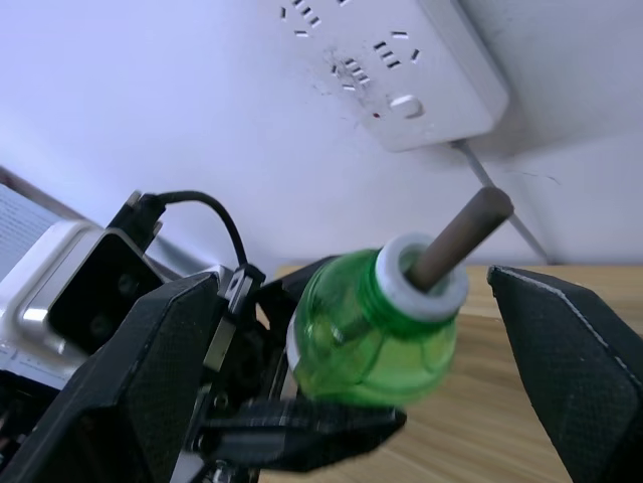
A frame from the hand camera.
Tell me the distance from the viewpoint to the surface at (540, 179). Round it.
It's roughly 26 centimeters from the lens.
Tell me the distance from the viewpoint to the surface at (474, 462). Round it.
It's roughly 31 centimeters from the lens.
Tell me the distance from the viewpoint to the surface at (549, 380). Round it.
It's roughly 8 centimeters from the lens.
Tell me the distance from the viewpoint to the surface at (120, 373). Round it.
It's roughly 6 centimeters from the lens.
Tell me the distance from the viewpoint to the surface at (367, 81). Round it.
It's roughly 22 centimeters from the lens.
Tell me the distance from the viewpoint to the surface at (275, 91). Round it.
It's roughly 31 centimeters from the lens.
